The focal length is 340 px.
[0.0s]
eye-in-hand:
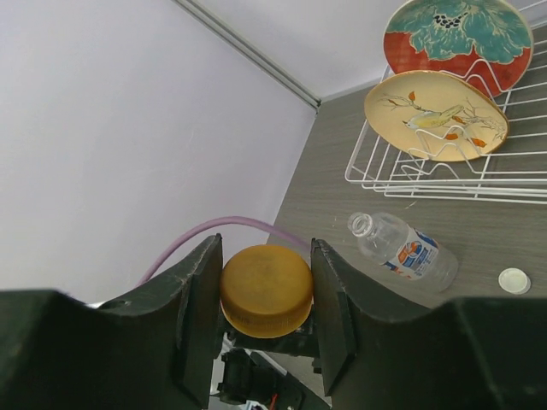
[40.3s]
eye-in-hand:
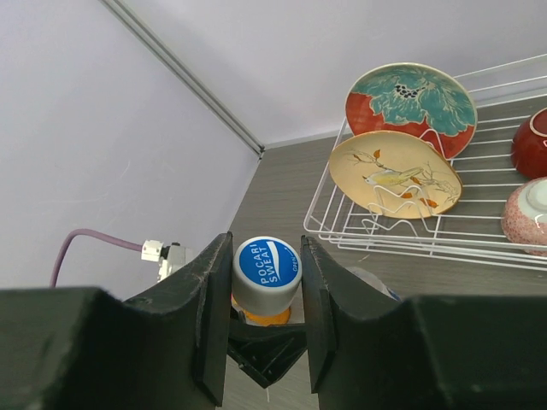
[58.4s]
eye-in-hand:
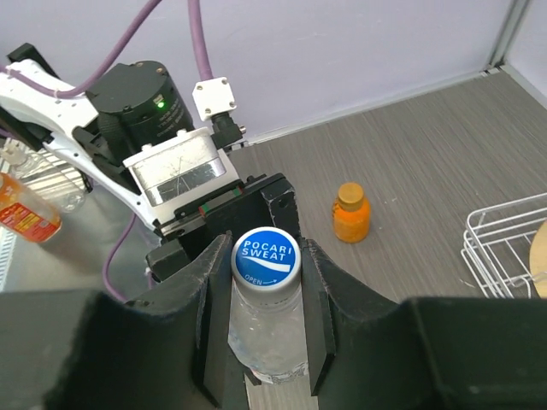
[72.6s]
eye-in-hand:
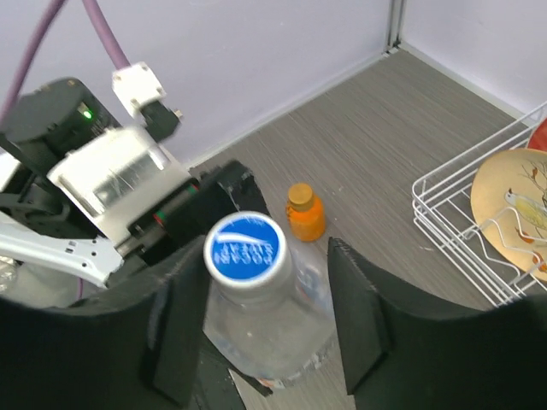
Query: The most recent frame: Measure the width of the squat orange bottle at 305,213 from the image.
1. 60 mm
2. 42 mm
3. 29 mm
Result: 1
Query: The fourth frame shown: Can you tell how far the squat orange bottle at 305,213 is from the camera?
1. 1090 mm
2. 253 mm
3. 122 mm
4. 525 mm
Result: 4
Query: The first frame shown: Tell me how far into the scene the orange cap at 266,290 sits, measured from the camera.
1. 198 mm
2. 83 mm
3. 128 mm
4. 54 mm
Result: 3
